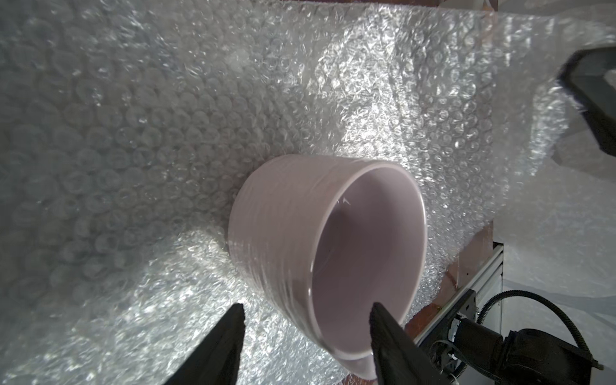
**Question:** Distance the end effector must still advance to come level with the bubble wrap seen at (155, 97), in centimeters?
**Answer:** Around 6.6 cm.

**Question:** State the lateral offset of the bubble wrap with respect to the gripper tips. (Unit: centimeters)
**Answer:** Left: 8.4 cm.

**Question:** What vertical jog, in the tool frame, puts the fingertips in line with the bubble wrap, in centimeters?
**Answer:** Up: 7.8 cm.

